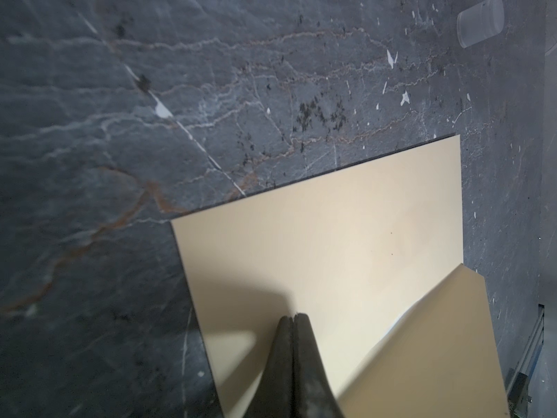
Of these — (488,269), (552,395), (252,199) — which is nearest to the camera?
(252,199)

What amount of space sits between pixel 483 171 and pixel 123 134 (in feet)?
0.988

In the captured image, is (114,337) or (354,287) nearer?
(114,337)

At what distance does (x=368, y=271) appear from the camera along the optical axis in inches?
4.99

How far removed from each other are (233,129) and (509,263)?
414mm

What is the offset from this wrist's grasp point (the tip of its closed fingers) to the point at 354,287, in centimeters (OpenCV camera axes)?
(3.5, -0.9, 2.5)

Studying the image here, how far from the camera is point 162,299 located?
0.074 meters

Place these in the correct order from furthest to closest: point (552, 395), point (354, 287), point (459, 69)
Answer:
point (552, 395) → point (459, 69) → point (354, 287)

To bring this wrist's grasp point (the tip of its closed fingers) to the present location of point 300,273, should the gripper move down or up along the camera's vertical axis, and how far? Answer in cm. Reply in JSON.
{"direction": "up", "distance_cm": 2.1}

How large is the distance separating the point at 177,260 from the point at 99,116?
0.138 feet

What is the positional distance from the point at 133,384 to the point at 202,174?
6.0cm

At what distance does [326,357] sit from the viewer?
11.4cm

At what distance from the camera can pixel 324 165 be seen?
106 mm

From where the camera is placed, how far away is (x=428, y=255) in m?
0.165

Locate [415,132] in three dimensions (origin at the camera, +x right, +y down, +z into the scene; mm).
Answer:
(92, -48, 148)

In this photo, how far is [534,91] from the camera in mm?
345

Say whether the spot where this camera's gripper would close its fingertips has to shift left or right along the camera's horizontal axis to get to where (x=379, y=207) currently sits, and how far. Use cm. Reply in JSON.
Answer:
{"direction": "right", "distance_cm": 5.2}

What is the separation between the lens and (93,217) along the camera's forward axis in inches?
2.52

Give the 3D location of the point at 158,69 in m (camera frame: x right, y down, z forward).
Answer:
(-0.035, -0.038, 0.069)

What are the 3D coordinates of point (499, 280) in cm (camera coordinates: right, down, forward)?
(27.7, 8.4, 27.7)

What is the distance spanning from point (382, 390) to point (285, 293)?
0.082 m

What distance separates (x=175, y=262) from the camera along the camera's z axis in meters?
0.075

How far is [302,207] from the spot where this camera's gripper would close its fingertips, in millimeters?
48

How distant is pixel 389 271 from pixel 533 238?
46.9 cm

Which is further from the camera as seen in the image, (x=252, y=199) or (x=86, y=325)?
(x=252, y=199)

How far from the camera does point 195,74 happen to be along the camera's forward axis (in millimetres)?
74

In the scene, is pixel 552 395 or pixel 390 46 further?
pixel 552 395
